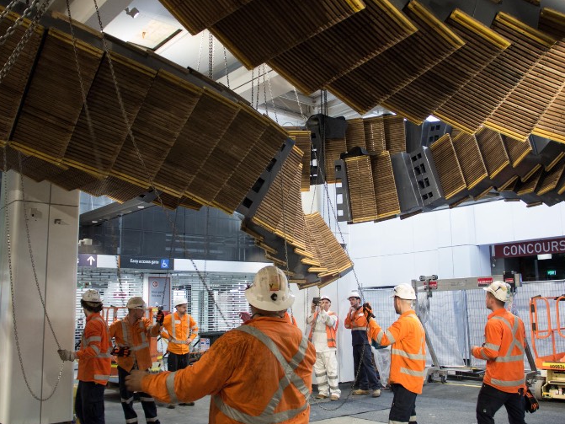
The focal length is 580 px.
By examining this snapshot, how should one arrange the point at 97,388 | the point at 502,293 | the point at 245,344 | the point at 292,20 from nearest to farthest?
the point at 245,344 → the point at 292,20 → the point at 502,293 → the point at 97,388

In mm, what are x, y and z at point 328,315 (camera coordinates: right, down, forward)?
(894, 1995, 11243)

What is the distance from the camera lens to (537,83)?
4.97 metres

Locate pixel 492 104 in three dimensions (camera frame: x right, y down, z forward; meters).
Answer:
(1.85, -0.95, 5.09)

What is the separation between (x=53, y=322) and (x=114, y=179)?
11.2ft

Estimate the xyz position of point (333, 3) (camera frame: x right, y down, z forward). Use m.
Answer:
(0.33, -1.36, 3.81)

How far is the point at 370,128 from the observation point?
7970mm

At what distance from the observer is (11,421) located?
8.10m

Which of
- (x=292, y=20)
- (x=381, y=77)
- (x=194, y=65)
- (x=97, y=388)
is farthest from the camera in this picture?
(x=194, y=65)

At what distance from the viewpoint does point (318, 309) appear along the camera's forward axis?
1133cm

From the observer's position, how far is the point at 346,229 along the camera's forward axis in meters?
13.5

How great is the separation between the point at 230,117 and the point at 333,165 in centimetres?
258

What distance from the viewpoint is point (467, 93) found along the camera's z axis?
5.06 meters

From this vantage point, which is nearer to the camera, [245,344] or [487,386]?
[245,344]

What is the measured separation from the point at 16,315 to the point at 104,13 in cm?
431

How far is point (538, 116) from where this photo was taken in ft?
16.7

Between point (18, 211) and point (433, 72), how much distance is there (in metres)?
6.31

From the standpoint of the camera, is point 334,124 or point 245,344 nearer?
point 245,344

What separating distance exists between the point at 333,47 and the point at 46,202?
587 cm

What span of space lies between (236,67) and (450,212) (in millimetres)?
11423

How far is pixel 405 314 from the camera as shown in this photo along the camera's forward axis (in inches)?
230

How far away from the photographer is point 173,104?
17.6 feet
